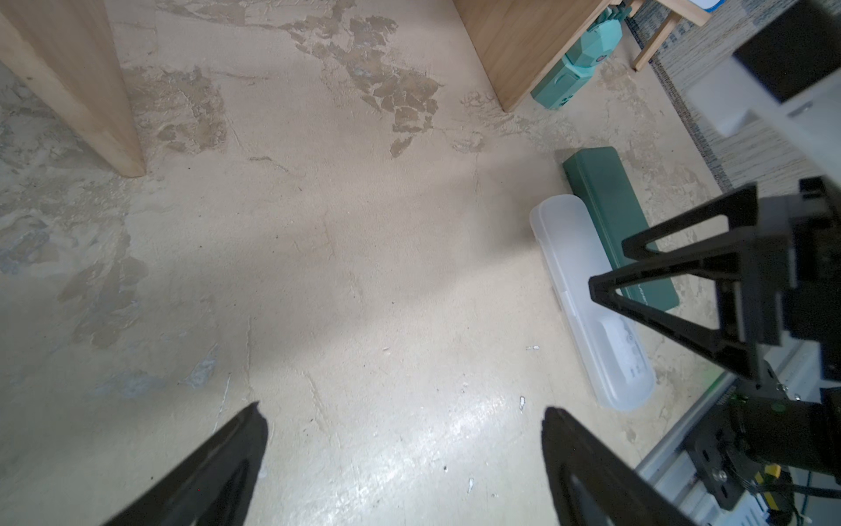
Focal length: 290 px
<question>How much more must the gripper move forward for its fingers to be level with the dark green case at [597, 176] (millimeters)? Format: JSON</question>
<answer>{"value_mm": 303}</answer>
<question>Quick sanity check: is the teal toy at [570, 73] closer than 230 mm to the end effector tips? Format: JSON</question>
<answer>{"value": false}</answer>
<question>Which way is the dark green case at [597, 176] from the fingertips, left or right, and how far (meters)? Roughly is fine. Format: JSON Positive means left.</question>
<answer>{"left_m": -0.24}</answer>
